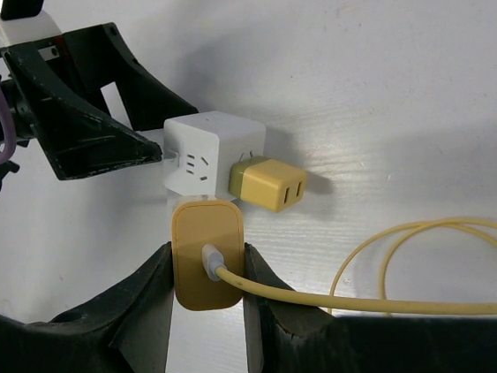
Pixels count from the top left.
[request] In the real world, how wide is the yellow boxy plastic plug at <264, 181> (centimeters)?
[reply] Approximately 5.6 cm.
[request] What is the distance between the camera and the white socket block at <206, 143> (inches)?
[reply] Approximately 9.7 in.
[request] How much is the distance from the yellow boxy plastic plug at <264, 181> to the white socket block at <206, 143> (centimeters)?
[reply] Approximately 4.9 cm.
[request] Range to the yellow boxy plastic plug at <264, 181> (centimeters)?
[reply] Approximately 24.1 cm.
